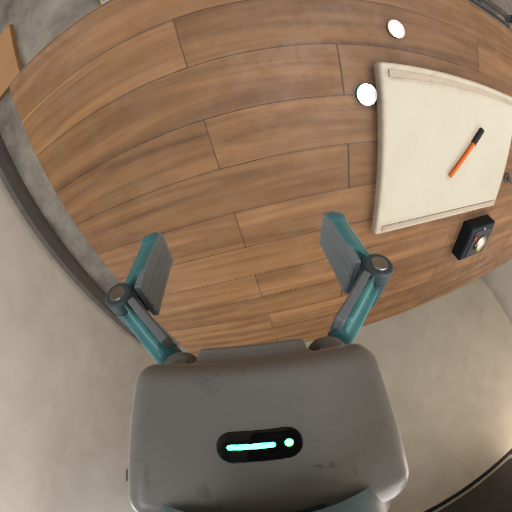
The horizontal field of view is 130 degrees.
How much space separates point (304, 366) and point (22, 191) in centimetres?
173.5

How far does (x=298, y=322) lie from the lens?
0.71 metres

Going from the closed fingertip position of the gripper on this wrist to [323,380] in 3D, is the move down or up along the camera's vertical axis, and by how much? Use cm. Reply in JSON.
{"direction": "down", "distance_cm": 4.2}

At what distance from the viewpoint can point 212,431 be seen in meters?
0.04

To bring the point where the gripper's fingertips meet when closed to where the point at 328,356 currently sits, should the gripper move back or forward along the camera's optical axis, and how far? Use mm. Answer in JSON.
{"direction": "back", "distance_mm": 83}

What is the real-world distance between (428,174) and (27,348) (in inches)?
73.69

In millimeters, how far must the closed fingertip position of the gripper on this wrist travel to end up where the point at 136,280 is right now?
67

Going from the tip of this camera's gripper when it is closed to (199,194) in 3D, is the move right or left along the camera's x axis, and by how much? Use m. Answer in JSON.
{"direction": "left", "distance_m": 0.093}

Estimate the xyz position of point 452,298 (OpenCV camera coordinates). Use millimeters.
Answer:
(2168, 469, 1781)

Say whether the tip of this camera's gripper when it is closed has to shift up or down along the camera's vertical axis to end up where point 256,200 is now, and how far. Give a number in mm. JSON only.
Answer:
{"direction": "up", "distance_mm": 90}

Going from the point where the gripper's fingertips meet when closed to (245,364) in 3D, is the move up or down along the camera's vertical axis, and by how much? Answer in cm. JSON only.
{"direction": "down", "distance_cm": 4.0}

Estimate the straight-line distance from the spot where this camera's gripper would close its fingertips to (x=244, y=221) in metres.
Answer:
0.30

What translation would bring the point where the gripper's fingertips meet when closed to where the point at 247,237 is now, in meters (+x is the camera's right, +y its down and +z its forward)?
(-0.010, -0.026, 0.323)

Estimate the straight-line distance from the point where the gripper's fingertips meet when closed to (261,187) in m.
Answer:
0.28

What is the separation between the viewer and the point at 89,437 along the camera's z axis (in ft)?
2.87

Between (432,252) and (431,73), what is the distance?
20.97 inches

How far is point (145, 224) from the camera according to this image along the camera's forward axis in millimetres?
408

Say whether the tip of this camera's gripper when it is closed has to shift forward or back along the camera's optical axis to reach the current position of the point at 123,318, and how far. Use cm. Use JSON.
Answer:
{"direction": "back", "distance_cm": 4.4}

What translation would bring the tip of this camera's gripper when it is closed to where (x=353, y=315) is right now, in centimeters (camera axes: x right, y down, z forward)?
(4.4, 3.4, -6.0)

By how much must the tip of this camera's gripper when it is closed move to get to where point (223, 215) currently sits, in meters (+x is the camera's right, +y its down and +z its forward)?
(-0.054, -0.065, 0.282)
